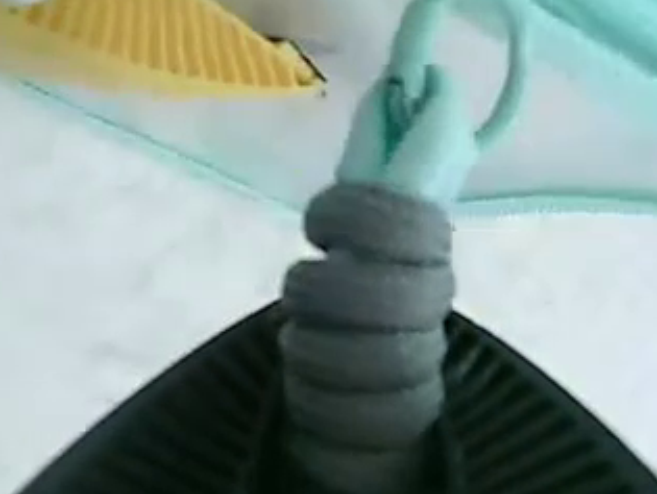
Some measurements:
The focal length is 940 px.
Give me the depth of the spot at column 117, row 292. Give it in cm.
Close to 31 cm.
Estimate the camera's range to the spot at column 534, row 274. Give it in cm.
37 cm from the camera.
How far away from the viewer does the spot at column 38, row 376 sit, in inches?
That's 12 in.
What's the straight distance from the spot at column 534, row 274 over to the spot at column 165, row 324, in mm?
Close to 149 mm.
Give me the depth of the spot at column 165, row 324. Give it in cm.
I'd say 32 cm.
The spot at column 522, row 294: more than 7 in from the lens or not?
Yes
